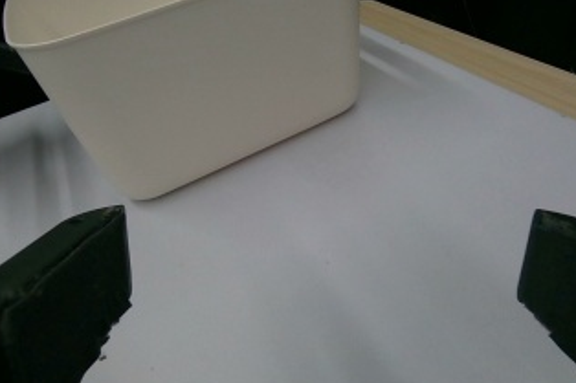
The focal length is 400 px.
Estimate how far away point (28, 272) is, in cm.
6.2
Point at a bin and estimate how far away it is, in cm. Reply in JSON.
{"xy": [189, 70], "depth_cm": 27.6}
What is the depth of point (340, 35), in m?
0.318
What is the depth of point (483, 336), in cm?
21.5
